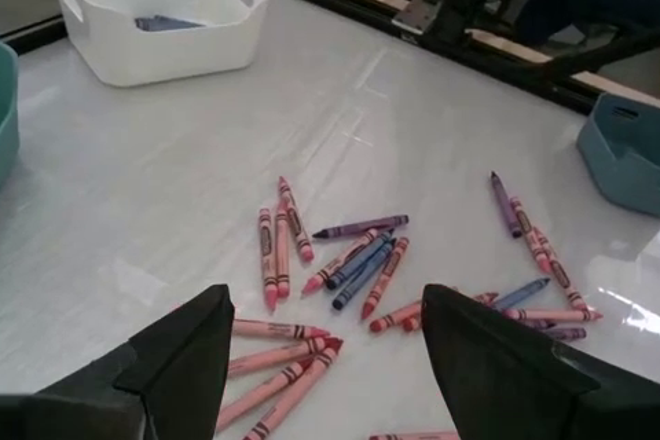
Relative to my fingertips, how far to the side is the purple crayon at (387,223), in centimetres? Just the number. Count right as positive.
+7.9
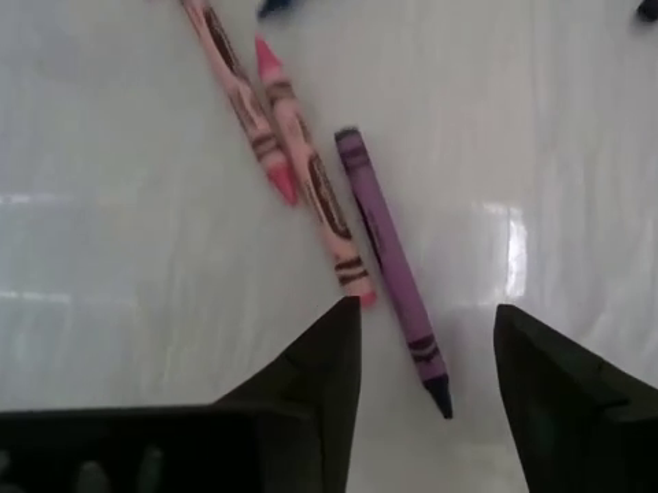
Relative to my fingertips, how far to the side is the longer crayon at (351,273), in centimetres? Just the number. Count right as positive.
-2.1
